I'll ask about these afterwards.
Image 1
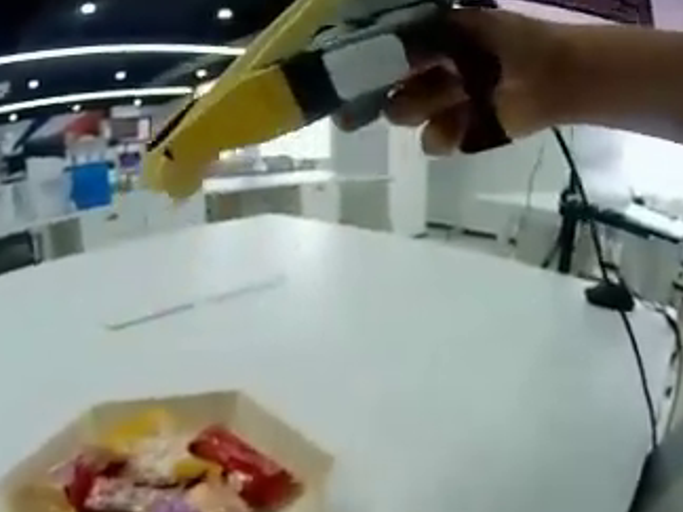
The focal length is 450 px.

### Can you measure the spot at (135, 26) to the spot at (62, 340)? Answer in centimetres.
518.0 centimeters

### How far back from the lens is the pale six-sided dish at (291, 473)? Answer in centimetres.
25.6 centimeters

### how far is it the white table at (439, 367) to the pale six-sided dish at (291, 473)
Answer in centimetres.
22.3 centimeters

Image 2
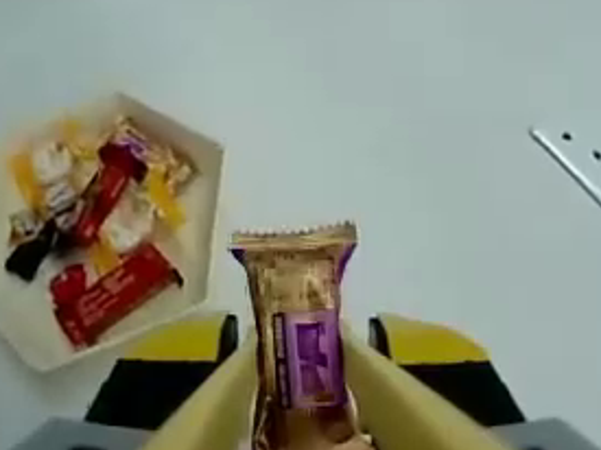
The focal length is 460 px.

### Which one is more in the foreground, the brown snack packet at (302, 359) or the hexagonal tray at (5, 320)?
the brown snack packet

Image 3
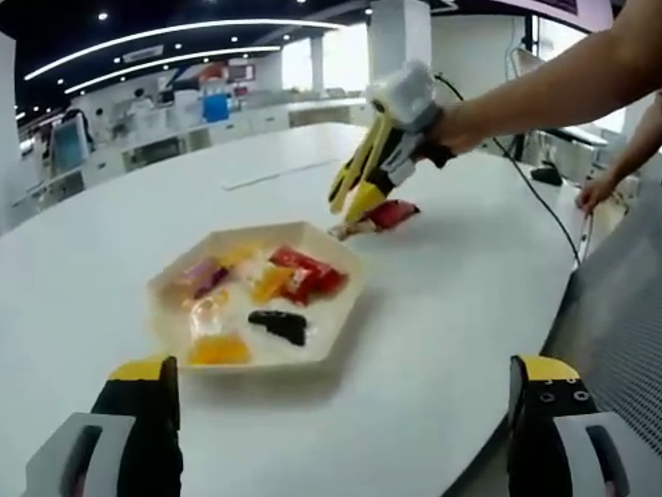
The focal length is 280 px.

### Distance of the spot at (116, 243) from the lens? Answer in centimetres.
38.3 centimeters

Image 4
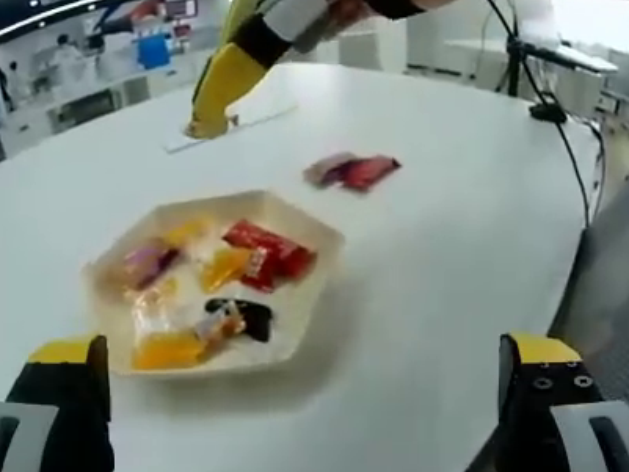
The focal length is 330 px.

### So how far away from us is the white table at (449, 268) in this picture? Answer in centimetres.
26.2 centimeters

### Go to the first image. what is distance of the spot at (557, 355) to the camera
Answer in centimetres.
47.0 centimeters

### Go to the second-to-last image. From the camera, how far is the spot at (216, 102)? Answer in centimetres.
215.5 centimeters

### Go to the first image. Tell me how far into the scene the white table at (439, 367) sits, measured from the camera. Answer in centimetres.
43.5 centimeters

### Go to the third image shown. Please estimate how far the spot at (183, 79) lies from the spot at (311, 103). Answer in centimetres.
366.0 centimeters

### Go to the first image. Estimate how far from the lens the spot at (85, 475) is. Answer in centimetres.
21.6 centimeters

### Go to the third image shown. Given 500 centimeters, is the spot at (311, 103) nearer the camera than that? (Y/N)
Y

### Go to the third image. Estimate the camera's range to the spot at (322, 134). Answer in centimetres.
105.7 centimeters

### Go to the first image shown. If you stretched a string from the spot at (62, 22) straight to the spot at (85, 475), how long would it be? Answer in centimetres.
514.4 centimeters

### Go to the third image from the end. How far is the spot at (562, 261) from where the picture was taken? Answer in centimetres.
30.0 centimeters

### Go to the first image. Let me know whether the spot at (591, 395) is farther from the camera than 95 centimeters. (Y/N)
N

